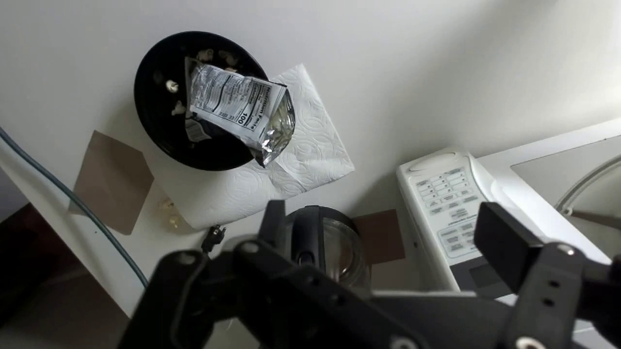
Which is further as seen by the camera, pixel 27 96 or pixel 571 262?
pixel 27 96

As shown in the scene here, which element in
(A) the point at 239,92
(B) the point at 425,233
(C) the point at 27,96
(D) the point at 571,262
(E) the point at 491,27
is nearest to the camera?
(D) the point at 571,262

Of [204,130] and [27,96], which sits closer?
[204,130]

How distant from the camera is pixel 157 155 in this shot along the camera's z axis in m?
0.552

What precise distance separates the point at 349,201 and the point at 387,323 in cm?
51.4

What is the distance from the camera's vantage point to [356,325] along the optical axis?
7.4 cm

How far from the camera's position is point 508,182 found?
46.0cm

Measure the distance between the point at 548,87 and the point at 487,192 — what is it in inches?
8.41

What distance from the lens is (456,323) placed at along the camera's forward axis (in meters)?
0.086

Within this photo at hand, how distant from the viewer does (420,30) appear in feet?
1.521

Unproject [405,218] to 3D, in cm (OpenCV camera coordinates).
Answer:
(15.6, 7.1, 59.8)

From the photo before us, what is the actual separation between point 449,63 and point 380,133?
0.432 ft

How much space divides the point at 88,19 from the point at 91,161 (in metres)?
0.213

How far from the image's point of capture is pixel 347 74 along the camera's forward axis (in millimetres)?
493

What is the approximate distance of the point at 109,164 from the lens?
56.7cm

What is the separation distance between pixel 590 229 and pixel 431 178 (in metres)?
0.278

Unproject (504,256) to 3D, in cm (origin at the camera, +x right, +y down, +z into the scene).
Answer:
(7.3, 3.1, 13.6)

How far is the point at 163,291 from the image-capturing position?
0.306 feet

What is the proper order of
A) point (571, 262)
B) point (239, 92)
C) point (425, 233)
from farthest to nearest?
point (239, 92)
point (425, 233)
point (571, 262)

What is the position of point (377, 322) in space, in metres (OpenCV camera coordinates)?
(0.014, 0.031, 0.075)

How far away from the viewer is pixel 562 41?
465mm

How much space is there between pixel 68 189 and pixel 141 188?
4.38 inches
